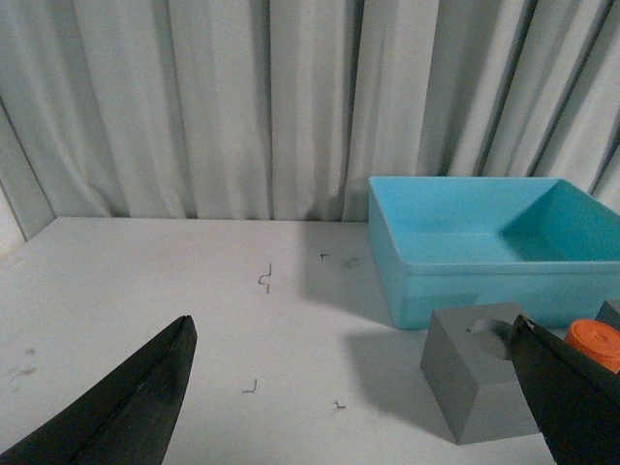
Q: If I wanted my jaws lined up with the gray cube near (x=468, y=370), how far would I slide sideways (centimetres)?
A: 12.0 centimeters right
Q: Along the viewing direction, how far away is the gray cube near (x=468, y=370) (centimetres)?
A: 31.1 centimeters
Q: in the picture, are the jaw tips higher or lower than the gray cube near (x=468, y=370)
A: higher
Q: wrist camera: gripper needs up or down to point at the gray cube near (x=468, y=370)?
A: down
